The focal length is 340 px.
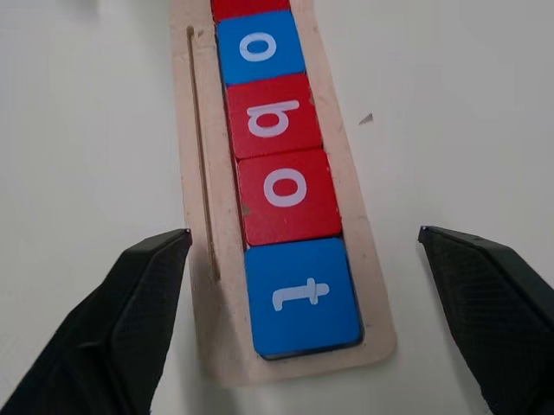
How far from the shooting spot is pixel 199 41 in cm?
13.3

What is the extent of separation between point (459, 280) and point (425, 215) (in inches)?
1.38

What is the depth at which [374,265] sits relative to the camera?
10.8cm

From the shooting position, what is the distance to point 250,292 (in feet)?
0.33

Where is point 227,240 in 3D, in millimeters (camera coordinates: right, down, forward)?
(-14, 11, 109)

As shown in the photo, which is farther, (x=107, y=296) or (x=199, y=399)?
(x=199, y=399)

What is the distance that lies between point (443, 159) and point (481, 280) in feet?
0.19

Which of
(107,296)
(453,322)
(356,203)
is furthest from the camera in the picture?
(356,203)

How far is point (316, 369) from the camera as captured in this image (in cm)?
9.8

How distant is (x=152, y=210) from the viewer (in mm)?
118

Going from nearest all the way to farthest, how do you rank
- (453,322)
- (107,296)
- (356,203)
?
(107,296), (453,322), (356,203)

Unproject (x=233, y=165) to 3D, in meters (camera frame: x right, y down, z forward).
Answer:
(-0.013, -0.014, 0.118)

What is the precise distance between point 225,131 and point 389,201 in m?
0.06

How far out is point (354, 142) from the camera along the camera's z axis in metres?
0.12

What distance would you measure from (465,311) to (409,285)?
0.03m

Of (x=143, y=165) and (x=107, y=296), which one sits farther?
(x=143, y=165)

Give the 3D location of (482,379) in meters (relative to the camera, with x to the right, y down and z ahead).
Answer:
(0.046, 0.037, 0.073)

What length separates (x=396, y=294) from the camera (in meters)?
0.11

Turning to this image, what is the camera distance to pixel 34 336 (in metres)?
0.11

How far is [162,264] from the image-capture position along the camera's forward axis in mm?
78

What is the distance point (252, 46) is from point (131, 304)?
0.10 meters

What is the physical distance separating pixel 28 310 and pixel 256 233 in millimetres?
83
